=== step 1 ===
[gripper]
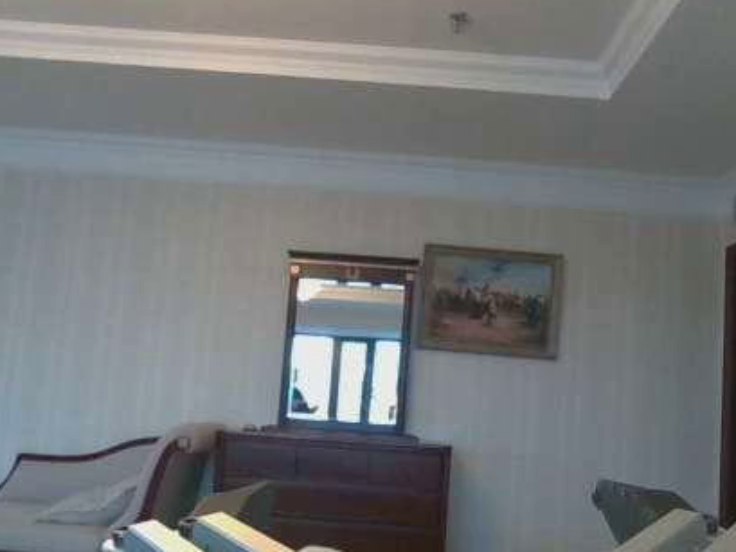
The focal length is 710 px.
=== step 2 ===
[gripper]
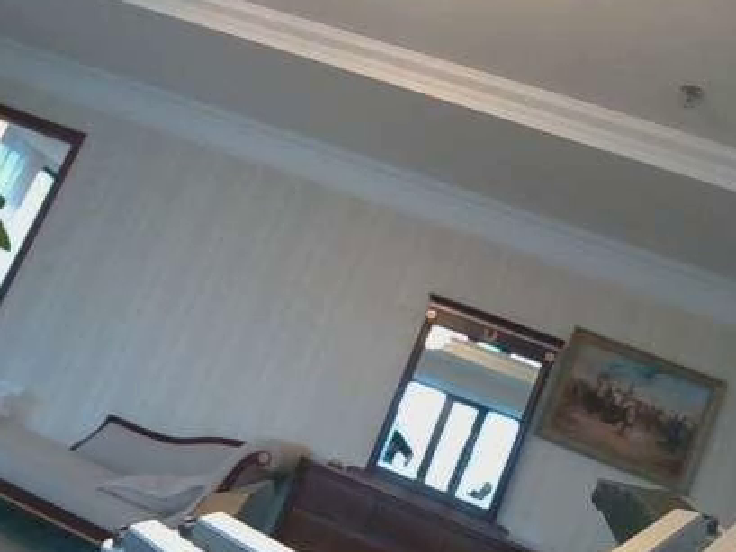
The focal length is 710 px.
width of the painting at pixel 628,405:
2.7 ft
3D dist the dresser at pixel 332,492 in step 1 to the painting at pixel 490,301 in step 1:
4.6 ft
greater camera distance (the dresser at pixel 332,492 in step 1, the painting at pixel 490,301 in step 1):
the painting
